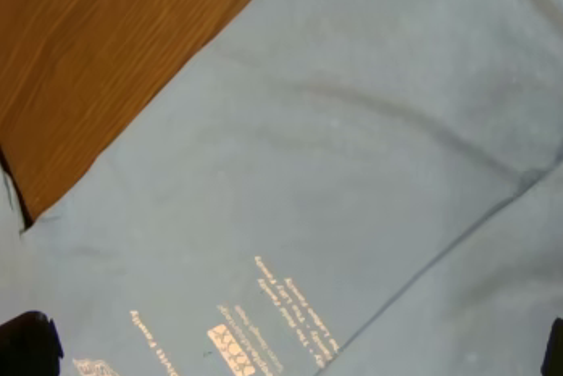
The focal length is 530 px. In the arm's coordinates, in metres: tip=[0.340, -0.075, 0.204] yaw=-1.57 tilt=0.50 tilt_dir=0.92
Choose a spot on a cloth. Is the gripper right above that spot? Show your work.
Cloth: at (415, 175)
Where the gripper would land: (456, 166)
Error right in the image ≈ -0.023 m
Error up in the image ≈ -0.007 m
Image right, in the arm's axes = (cos(yaw), sin(yaw)) = (cos(-1.57), sin(-1.57)) = (0.001, -1.000)
Image up, in the arm's axes = (-sin(yaw), cos(yaw)) = (1.000, 0.001)
Move = error right × image right + error up × image up = -0.023 × (0.001, -1.000) + (-0.007) × (1.000, 0.001) = (-0.007, 0.023) m
Target = tip + move = (0.340, -0.075) + (-0.007, 0.023) = (0.333, -0.052) m
Length of the move = √((-0.007)² + 0.023²) = 0.024 m
Lined up (within 0.02 m)? 0.024 ≥ 0.02, so no
